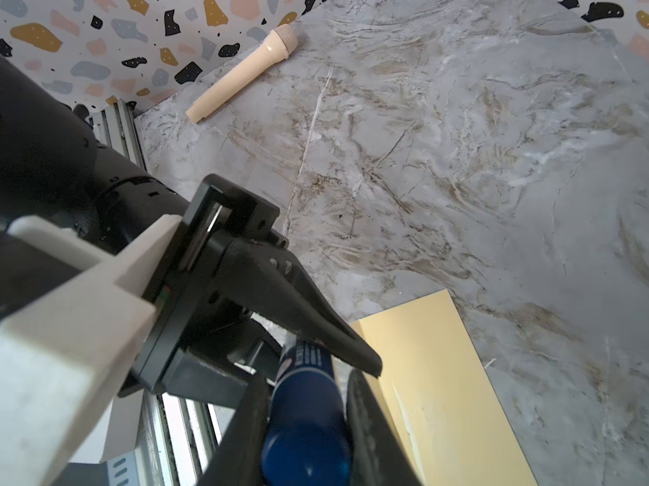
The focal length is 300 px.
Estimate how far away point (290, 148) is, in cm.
48.7
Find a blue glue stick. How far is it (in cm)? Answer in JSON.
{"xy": [306, 445], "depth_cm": 6.5}
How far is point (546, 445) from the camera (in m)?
0.291
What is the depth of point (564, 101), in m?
0.413
